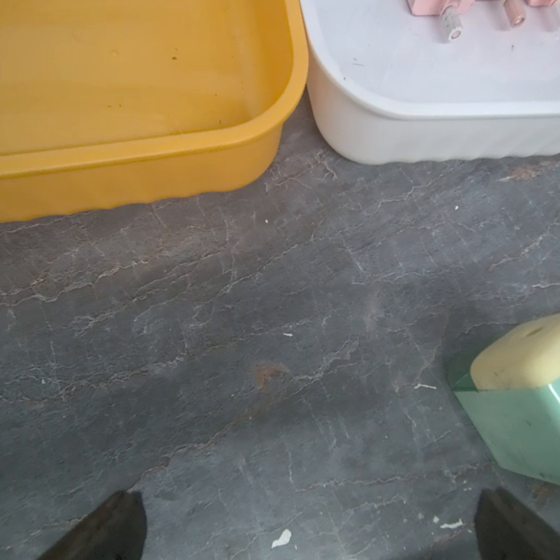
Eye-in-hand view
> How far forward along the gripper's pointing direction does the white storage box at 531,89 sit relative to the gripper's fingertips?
271 mm
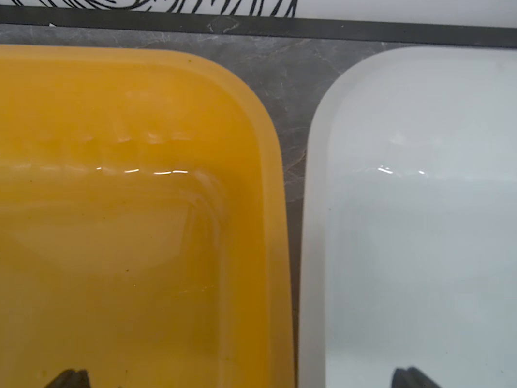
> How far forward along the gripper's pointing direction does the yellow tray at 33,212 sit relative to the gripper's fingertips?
99 mm
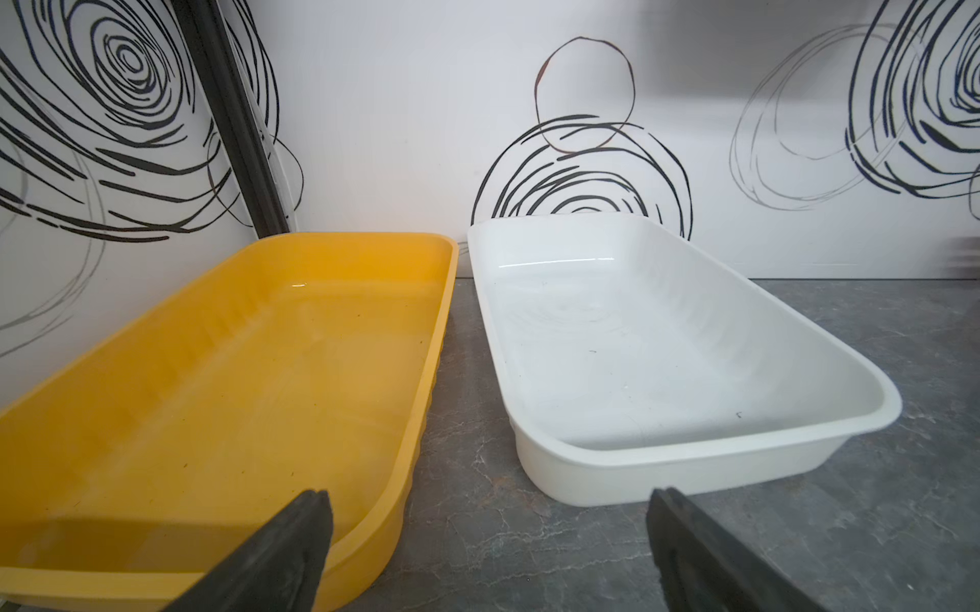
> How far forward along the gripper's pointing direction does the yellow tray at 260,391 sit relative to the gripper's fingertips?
181 mm
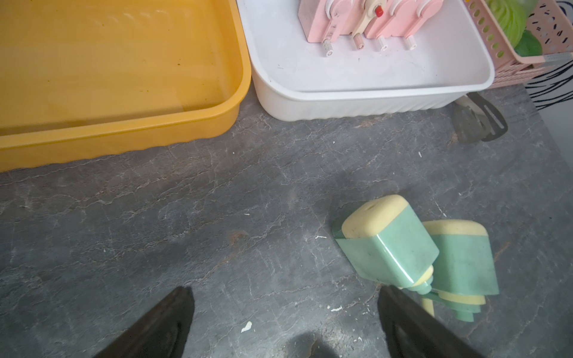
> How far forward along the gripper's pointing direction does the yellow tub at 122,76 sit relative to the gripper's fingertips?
198 mm
